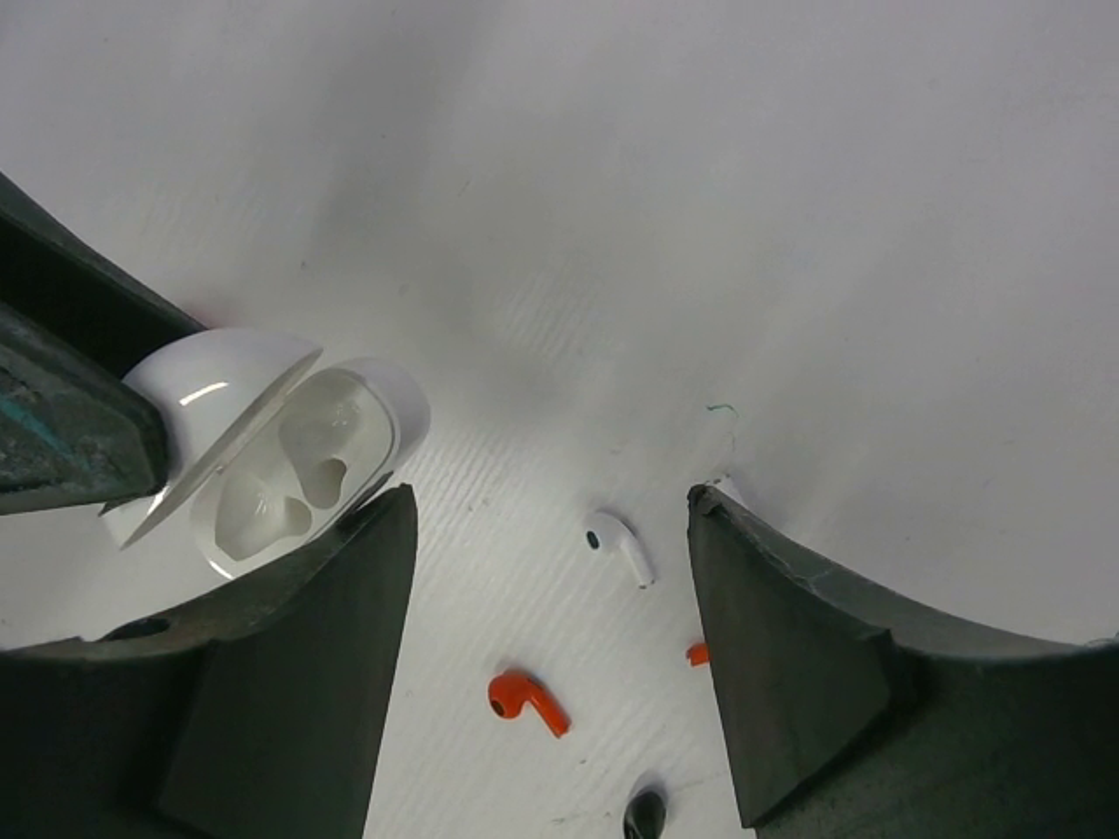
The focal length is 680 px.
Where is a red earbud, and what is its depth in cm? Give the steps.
Position in the image: (514, 689)
Endpoints: (491, 687), (565, 713)
Apparent span = √((565 - 491)² + (713 - 687)²) = 78 px
Physical span ≈ 2.9 cm
Distance from the camera = focal length · physical span / apparent span = 680 · 2.9 / 78 = 25.3 cm
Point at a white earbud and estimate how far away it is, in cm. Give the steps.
Position in the image: (607, 533)
Endpoints: (587, 516), (652, 581)
Apparent span = √((652 - 587)² + (581 - 516)²) = 92 px
Physical span ≈ 3.1 cm
Distance from the camera = focal length · physical span / apparent span = 680 · 3.1 / 92 = 22.9 cm
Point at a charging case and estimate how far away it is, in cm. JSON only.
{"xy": [277, 450], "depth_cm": 11.4}
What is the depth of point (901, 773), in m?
0.06
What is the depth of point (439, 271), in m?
0.25
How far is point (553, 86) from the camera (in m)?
0.24
